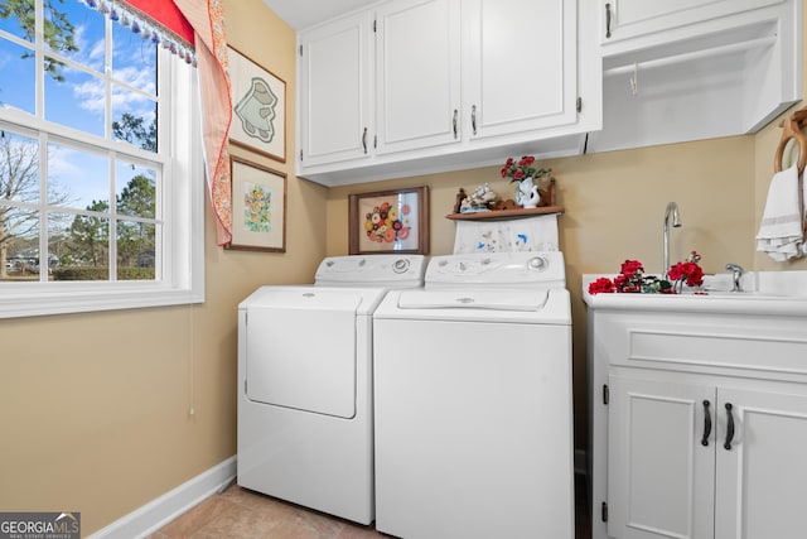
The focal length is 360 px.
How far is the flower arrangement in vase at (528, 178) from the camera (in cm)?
194.0
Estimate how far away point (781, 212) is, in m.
1.314
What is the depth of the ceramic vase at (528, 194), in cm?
193.8
